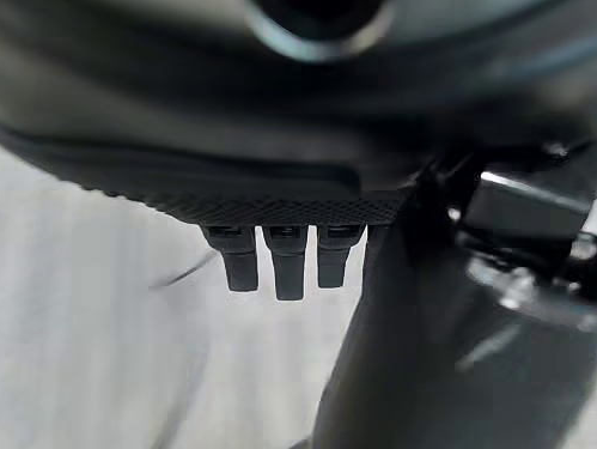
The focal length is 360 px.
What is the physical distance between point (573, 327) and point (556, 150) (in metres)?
0.030

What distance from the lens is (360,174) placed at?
2.57 inches

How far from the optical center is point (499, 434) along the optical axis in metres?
0.065

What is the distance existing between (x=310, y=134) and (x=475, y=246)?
35mm

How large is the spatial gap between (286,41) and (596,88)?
0.157 ft

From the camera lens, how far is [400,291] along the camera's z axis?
69mm

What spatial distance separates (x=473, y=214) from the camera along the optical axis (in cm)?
6.0

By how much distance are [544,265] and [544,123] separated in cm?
2.4

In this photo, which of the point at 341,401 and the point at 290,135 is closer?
the point at 290,135

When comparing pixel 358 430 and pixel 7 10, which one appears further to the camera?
pixel 358 430

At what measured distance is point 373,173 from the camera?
6.4cm

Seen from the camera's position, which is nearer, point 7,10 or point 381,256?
point 7,10

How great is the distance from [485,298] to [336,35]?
48 millimetres

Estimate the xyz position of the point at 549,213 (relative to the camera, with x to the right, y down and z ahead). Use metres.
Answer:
(0.042, -0.002, 0.058)

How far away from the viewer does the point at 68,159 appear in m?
0.070

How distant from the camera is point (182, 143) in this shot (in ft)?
0.210

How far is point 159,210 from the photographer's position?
3.24 inches

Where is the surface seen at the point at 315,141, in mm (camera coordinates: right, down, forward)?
(3, -14, 63)

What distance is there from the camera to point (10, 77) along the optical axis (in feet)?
0.195

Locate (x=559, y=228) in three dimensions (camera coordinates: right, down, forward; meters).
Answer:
(0.045, 0.001, 0.060)

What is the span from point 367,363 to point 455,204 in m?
0.040
